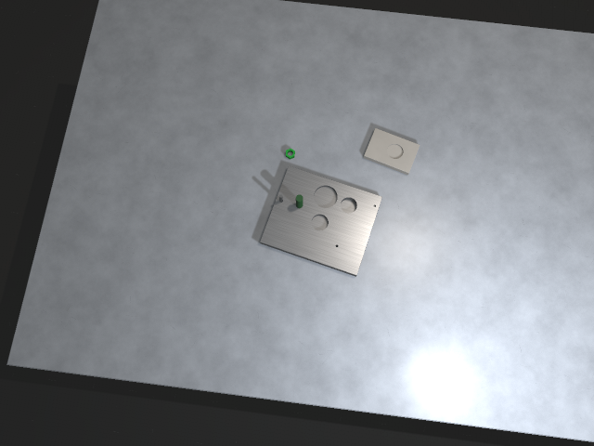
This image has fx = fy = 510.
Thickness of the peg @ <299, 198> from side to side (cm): 1.5
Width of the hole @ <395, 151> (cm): 3.4
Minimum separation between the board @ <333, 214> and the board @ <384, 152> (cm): 7.1
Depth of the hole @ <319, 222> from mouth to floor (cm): 1.0
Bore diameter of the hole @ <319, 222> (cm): 3.5
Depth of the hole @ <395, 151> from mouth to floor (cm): 0.4
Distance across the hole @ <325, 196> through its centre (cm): 4.9
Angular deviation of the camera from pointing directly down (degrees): 14
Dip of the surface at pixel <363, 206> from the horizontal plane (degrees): 0
